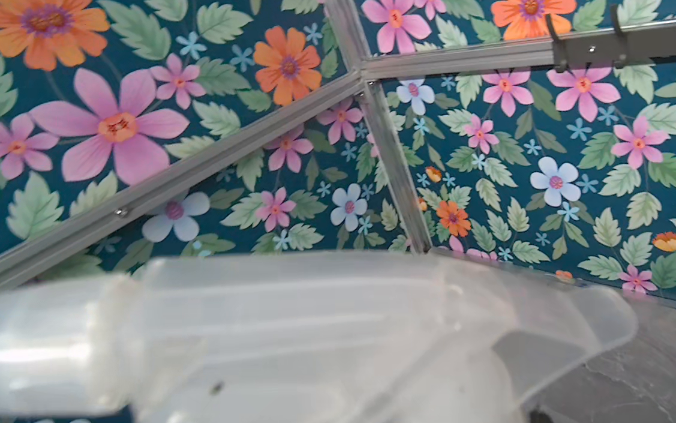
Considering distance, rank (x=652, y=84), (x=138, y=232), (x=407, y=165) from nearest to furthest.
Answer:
(x=652, y=84) → (x=138, y=232) → (x=407, y=165)

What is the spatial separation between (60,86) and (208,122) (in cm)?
15.4

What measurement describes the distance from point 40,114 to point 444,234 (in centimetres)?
65.9

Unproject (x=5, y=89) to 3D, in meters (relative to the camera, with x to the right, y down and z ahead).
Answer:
(-0.322, -0.116, 0.521)

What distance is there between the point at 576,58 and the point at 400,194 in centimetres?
47.5

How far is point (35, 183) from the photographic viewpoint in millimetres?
544

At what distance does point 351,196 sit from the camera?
2.729ft

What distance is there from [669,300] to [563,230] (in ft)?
0.630

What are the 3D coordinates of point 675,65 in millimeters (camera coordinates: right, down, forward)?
(399, -166, 396)

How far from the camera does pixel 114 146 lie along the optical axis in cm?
58.1

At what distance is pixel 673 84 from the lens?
0.407 metres

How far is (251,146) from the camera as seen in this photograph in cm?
66.6

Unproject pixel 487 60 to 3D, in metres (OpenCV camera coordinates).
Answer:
(0.226, -0.215, 0.575)

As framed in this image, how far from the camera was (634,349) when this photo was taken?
486 mm

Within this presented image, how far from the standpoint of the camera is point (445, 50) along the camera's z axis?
62.7 centimetres

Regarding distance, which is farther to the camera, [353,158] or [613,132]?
[353,158]

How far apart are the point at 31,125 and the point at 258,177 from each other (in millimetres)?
260

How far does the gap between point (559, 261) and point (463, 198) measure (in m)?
0.217

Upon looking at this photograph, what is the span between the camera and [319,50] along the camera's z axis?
732 millimetres

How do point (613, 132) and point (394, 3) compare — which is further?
point (394, 3)

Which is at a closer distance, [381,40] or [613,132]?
[613,132]

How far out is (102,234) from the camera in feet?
1.869

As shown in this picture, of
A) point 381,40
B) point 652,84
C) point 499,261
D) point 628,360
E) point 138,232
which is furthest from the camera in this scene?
point 499,261
